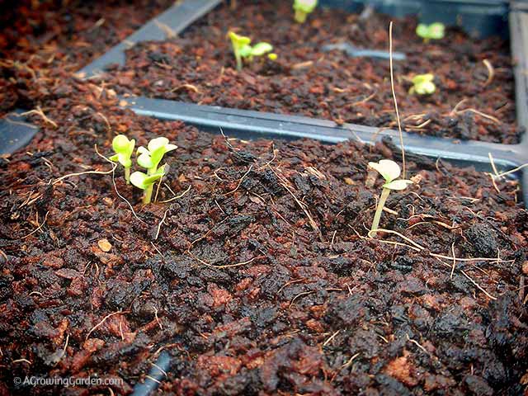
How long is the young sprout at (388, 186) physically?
0.018m
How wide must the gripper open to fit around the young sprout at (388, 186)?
0.010m
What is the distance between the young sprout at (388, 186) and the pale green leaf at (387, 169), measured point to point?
0.005m
